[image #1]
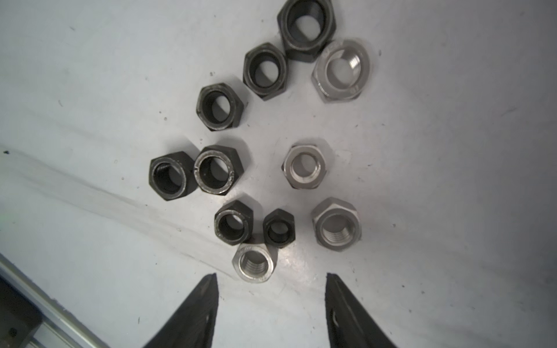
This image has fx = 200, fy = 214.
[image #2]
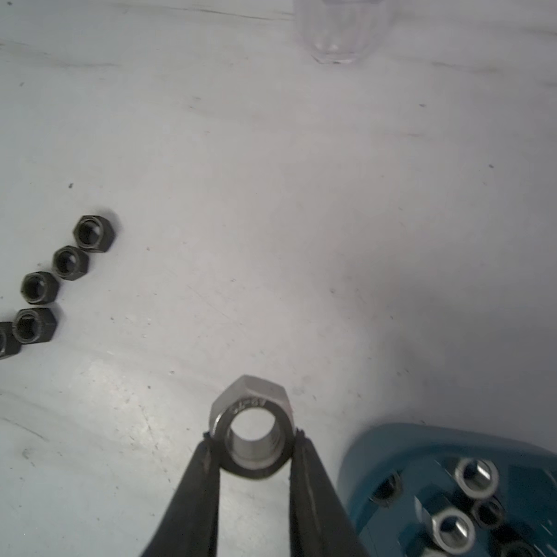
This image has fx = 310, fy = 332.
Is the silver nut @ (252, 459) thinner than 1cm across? No.
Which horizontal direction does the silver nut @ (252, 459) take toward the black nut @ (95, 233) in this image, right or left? left
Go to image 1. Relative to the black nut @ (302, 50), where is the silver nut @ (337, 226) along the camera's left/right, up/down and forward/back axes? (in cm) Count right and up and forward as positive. (+2.3, -7.9, +2.4)
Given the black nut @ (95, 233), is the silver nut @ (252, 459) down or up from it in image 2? down
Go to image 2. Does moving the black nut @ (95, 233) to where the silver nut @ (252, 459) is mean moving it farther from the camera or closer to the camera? closer
